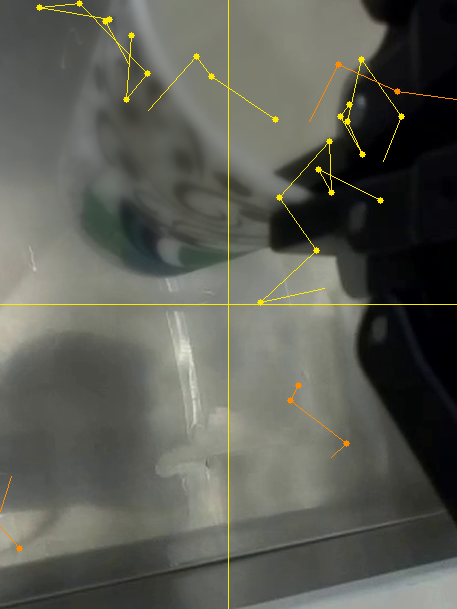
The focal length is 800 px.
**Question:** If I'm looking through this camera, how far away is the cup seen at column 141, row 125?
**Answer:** 16.5 cm

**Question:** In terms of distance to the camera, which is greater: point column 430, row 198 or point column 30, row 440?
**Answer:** Point column 30, row 440

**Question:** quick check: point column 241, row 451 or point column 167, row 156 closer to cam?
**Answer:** Point column 167, row 156

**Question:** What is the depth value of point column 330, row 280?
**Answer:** 51.2 cm

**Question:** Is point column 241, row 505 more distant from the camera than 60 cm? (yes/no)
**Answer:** No

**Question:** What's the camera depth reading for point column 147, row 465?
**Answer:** 44.6 cm

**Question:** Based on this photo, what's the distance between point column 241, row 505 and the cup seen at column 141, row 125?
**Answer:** 33.2 cm

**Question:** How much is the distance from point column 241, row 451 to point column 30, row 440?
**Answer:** 12.0 cm

